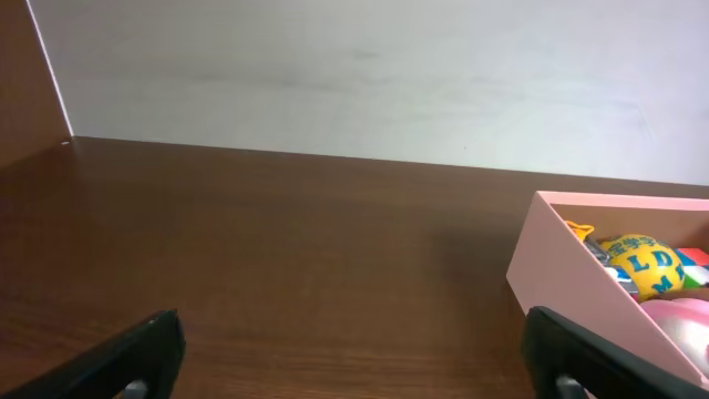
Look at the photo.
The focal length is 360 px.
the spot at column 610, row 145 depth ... 23.0 inches.
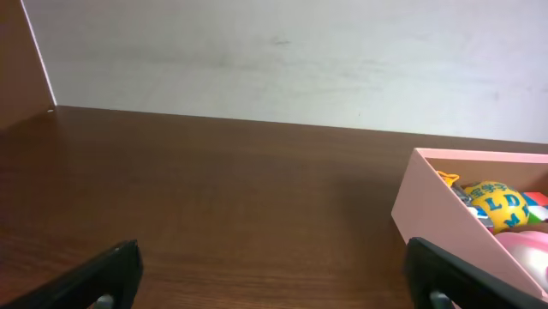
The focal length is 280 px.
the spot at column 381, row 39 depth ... 21.0 inches.
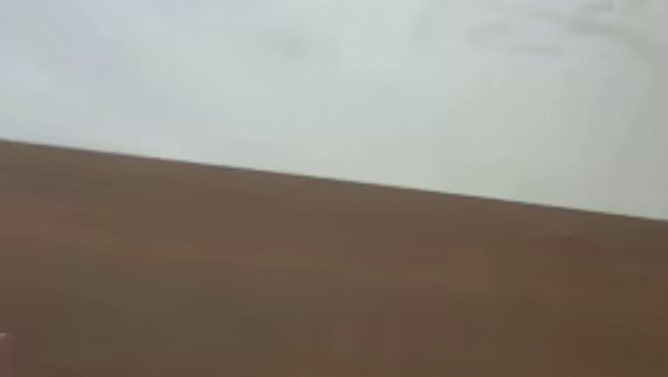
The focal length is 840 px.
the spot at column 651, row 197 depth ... 23.8 inches.
